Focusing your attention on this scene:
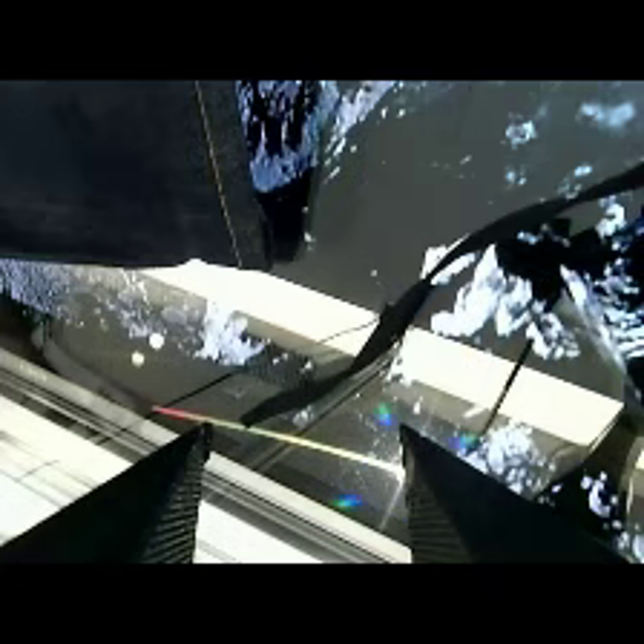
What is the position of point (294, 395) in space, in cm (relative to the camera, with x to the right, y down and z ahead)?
(0.7, 1.9, 32.3)

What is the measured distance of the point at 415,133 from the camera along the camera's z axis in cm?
25.4

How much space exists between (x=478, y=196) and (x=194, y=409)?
0.187 m

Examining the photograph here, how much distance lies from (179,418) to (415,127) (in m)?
0.200

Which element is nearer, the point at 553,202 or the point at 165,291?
the point at 553,202

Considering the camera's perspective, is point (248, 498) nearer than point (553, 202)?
No

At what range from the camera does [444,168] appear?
253 mm

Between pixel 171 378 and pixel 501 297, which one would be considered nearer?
pixel 501 297

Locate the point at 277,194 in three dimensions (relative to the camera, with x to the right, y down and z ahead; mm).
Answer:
(-1, -72, 291)

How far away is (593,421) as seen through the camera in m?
0.259

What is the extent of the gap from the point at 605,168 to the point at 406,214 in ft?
0.236

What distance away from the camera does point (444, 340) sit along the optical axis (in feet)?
0.907

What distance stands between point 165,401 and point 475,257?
0.626 ft

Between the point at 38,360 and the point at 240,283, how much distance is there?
0.168 m

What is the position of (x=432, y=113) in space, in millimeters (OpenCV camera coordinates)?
(57, -92, 249)

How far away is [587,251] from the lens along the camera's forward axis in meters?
0.239

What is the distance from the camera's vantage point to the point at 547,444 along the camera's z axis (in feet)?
0.887

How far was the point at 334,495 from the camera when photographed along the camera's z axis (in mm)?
332

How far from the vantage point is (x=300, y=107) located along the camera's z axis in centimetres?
27.3

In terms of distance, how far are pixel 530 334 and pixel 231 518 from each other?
7.67 inches

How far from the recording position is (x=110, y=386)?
0.389 m
